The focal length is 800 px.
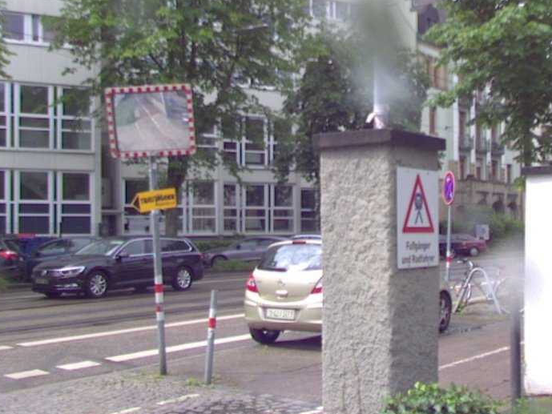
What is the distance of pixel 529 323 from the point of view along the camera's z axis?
6613 millimetres

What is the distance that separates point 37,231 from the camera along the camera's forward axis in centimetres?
3562

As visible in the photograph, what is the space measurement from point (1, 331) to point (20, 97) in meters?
24.1

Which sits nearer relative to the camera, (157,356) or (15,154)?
(157,356)

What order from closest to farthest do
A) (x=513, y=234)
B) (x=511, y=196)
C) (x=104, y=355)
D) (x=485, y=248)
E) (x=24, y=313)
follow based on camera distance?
(x=104, y=355), (x=24, y=313), (x=485, y=248), (x=513, y=234), (x=511, y=196)

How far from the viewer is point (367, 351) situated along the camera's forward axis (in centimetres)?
1057

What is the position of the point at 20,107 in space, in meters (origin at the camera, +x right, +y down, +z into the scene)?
(-11.09, -4.20, 35.45)

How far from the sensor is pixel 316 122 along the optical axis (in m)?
38.1

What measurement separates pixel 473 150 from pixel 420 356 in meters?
57.9

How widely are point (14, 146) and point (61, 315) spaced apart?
2105 centimetres

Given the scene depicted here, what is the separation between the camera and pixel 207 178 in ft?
141

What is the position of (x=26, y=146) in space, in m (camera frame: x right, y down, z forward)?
(-11.46, -2.69, 37.48)

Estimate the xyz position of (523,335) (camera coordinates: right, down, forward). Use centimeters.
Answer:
(170, 86, 538)

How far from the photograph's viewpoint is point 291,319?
1057 cm

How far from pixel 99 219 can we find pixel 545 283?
104 ft

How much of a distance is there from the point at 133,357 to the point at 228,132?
5678 millimetres

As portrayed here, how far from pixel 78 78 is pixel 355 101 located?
12648mm

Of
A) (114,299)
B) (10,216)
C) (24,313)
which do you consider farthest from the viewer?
(10,216)

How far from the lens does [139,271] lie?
19734mm

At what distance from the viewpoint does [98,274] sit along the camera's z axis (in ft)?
63.1

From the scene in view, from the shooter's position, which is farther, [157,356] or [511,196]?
[511,196]

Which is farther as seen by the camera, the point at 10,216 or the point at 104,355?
the point at 10,216

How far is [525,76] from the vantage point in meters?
16.3
